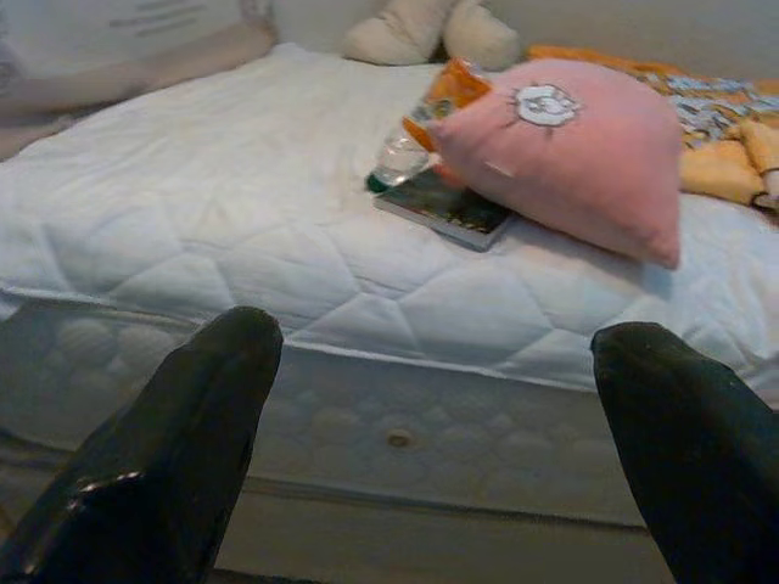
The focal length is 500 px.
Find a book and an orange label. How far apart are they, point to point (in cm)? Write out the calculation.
Book: at (455, 212), depth ≈ 53.8 cm
Orange label: at (458, 85), depth ≈ 51.9 cm
Difference across the image ≈ 13.0 cm
Depth difference = 53.8 - 51.9 = 1.9 cm
Straight-line distance = √(difference across the image² + depth difference²) = √(13.0² + 1.9²) = 13.1 cm
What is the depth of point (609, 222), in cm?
46.6
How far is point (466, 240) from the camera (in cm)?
51.2
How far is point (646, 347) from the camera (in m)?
0.086
